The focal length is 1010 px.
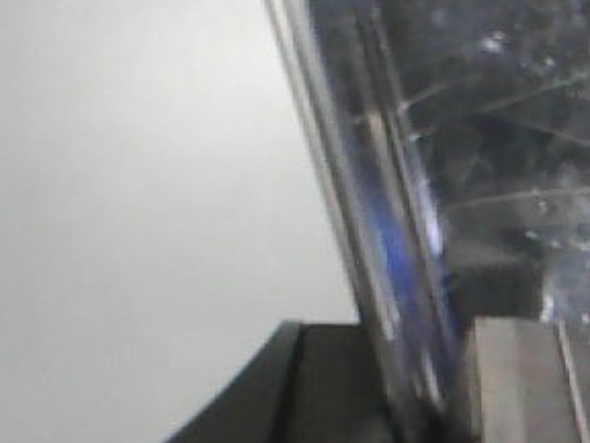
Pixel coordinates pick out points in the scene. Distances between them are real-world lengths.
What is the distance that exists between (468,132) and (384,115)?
0.041 feet

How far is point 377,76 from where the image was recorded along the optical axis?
139 mm

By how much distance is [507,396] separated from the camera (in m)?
0.104

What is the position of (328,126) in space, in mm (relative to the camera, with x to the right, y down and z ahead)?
(5, -13, 136)

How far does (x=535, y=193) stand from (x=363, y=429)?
5.7 centimetres

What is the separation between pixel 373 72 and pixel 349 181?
0.016 metres

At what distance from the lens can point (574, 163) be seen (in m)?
0.143

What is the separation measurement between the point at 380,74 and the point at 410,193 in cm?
1.7

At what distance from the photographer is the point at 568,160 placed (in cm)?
14.3

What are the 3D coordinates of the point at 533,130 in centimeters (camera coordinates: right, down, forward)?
(3.4, -1.3, 14.2)

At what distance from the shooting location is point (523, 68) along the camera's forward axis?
0.141 m

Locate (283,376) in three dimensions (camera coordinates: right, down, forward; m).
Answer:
(-0.001, 0.016, 0.107)

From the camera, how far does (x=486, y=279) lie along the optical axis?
143 millimetres

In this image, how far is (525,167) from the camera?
0.143 metres

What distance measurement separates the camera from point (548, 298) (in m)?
0.145

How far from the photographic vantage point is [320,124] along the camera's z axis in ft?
0.446
